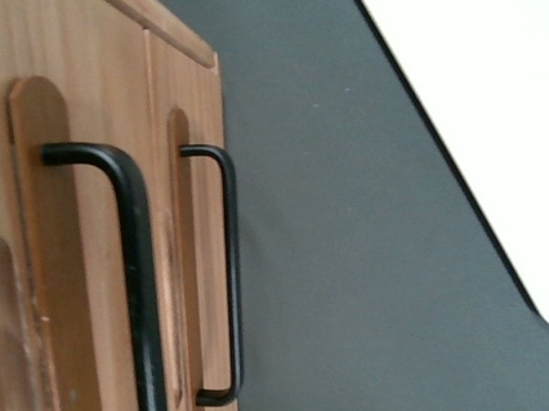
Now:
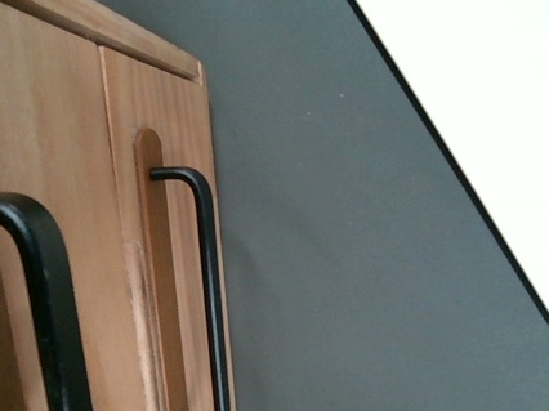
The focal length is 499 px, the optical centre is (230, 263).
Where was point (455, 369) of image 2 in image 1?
[443, 345]
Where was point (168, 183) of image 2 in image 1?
[193, 160]
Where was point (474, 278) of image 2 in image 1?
[462, 262]
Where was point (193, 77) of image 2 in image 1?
[211, 67]
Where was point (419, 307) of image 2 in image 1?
[411, 287]
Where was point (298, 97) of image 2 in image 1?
[306, 90]
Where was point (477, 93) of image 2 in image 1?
[470, 92]
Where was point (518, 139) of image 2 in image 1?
[505, 135]
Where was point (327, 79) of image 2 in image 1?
[334, 74]
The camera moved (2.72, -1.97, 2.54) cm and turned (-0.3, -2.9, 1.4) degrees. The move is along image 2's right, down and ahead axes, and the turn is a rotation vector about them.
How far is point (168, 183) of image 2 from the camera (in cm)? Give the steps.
In image 1: (193, 160)
Lens distortion: small
With the camera's turn undone = (193, 160) rotated by (0.3, 2.9, -1.4) degrees = (216, 158)
Disparity in x = 216 - 168 = 48 px
Pixels from centre = 216 - 230 = -14 px
Depth = (focal length · move right - pixels from centre · move ahead) / disparity = (499 · 2.72 - (-14) · 2.54) / 48 = (1357.28 - (-35.56)) / 48 = 1392.84 / 48 = 29.0 cm
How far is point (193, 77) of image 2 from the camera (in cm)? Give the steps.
In image 1: (211, 67)
Lens distortion: small
With the camera's turn undone = (211, 67) rotated by (0.3, 2.9, -1.4) degrees = (231, 64)
Disparity in x = 231 - 193 = 38 px
Pixels from centre = 231 - 230 = 1 px
Depth = (focal length · move right - pixels from centre · move ahead) / disparity = (499 · 2.72 - 1 · 2.54) / 38 = (1357.28 - 2.54) / 38 = 1354.74 / 38 = 35.7 cm
